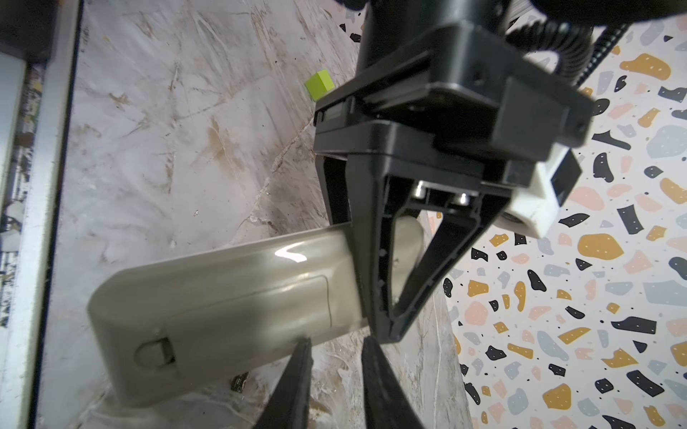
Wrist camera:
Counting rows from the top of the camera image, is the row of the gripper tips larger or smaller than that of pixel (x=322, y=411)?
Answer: smaller
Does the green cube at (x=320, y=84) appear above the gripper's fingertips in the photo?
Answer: yes
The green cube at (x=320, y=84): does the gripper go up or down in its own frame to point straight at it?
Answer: up
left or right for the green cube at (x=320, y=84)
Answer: left
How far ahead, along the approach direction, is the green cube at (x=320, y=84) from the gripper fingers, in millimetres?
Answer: about 360 mm
